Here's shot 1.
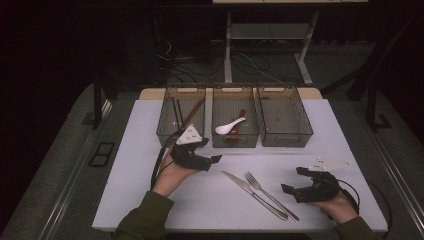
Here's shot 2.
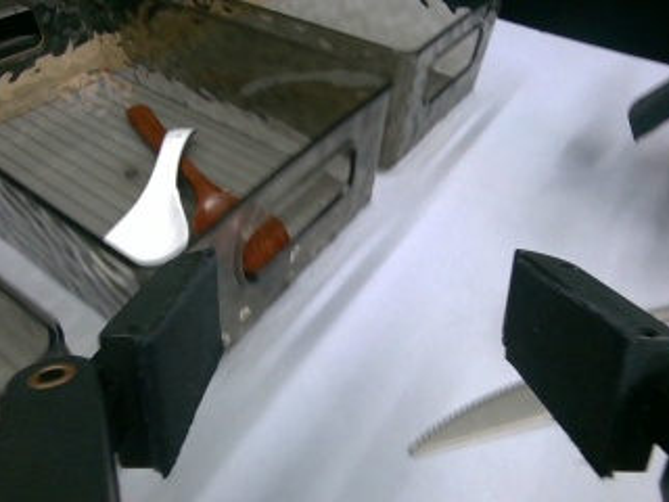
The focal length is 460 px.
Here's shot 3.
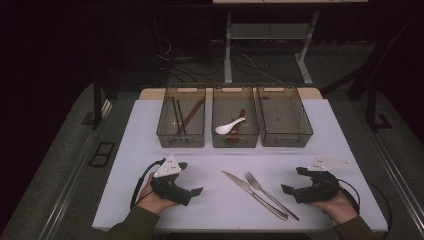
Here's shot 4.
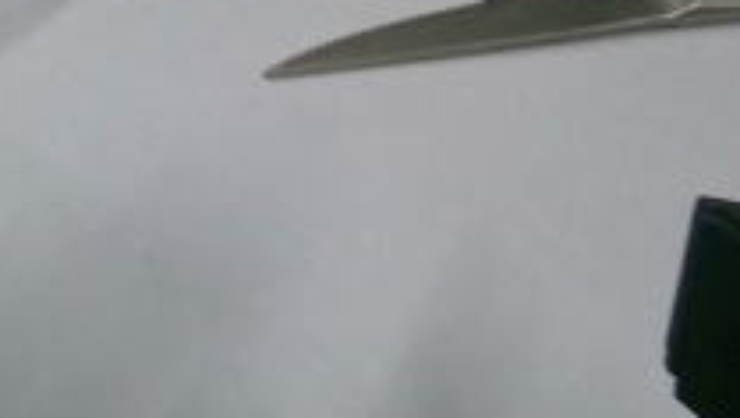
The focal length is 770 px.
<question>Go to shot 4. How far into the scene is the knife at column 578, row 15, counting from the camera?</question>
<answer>229 millimetres</answer>
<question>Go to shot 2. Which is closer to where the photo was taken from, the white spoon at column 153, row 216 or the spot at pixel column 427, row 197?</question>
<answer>The white spoon at column 153, row 216</answer>
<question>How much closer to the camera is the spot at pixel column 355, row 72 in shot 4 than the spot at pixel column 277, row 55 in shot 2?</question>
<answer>62 millimetres</answer>
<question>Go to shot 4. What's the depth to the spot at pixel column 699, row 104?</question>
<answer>220 millimetres</answer>
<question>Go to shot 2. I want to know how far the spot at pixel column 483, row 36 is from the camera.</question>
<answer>323 millimetres</answer>
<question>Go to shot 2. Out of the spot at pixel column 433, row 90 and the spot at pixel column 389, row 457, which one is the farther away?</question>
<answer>The spot at pixel column 433, row 90</answer>
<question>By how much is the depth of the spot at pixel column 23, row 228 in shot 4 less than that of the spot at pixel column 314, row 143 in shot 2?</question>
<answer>30 millimetres</answer>
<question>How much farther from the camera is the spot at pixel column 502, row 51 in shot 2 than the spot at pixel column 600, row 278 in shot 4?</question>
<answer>243 millimetres</answer>
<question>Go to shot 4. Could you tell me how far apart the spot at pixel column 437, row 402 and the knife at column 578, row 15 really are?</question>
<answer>128 millimetres</answer>
